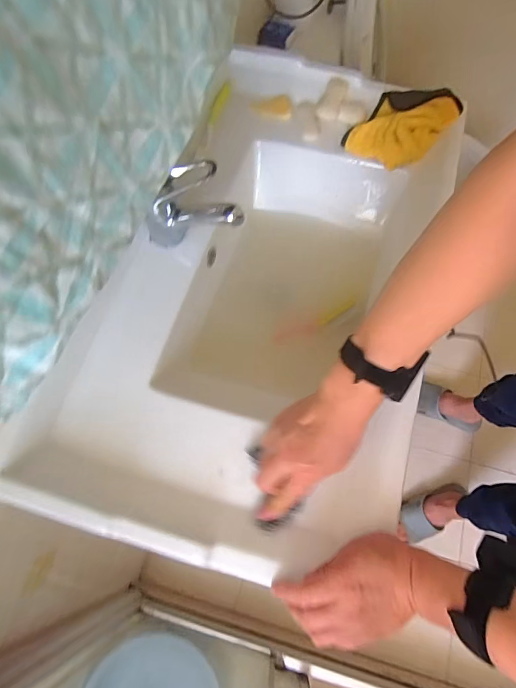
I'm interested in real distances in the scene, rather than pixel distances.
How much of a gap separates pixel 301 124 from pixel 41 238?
60.8 cm

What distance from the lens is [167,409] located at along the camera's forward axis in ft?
1.748

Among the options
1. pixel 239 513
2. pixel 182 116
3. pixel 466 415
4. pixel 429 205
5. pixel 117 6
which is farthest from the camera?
pixel 466 415

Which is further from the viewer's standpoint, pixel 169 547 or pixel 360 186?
pixel 360 186

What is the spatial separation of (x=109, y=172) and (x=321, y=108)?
22.36 inches

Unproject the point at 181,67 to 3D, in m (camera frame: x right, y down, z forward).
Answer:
(-0.051, -0.191, 0.285)

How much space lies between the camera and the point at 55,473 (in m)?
0.495

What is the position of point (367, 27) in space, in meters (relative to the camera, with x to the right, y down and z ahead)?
(0.286, -0.806, 1.020)

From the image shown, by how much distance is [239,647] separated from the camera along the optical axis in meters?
1.000

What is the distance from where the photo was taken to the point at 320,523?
1.515ft

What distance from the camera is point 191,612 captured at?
1.061m

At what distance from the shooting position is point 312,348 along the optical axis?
67.1 centimetres

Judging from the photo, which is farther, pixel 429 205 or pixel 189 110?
pixel 429 205

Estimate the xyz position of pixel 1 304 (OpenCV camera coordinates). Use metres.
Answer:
(-0.129, -0.020, 0.214)

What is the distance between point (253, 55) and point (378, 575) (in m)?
0.818

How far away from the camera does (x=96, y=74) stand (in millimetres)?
233

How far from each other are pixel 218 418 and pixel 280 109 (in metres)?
0.559

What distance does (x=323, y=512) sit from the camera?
0.465 m

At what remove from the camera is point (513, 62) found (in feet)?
4.507

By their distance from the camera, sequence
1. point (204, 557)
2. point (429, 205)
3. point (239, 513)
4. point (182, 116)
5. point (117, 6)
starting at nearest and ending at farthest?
point (117, 6) → point (182, 116) → point (204, 557) → point (239, 513) → point (429, 205)

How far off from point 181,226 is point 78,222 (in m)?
0.347

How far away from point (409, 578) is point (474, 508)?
754 millimetres

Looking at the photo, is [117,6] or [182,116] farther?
[182,116]
